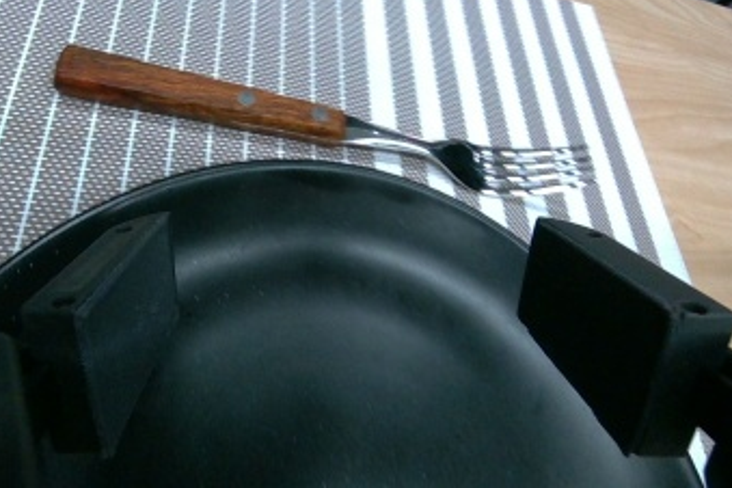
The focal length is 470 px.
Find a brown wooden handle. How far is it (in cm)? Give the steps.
Position in the image: (102, 76)
Edges: (56, 67), (343, 128)
Size in pixels = √((343 − 56)² + (128 − 67)²) = 293 px
True size ≈ 9.7 cm
Distance from the camera = focal length × true size ÷ size in pixels = 470 × 9.7 ÷ 293 = 15.6 cm
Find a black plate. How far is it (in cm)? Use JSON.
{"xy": [355, 372], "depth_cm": 13.8}
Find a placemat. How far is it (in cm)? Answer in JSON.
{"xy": [454, 55], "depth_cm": 22.0}
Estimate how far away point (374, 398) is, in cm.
13.7
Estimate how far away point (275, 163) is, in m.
0.14
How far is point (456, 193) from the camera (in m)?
0.19
